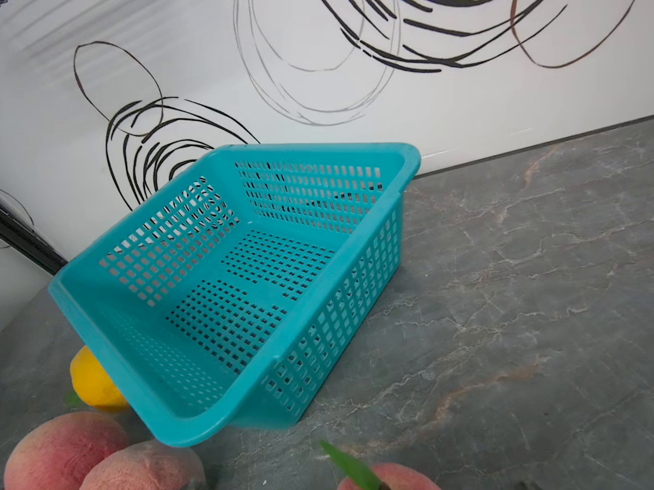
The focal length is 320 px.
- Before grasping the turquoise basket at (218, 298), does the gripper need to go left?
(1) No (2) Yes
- 2
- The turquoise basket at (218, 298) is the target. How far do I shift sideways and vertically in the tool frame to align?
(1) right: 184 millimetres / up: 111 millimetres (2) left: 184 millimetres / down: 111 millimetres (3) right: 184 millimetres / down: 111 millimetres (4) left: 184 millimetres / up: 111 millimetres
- 2
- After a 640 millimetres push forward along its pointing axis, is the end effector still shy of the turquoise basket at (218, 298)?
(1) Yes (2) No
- 2
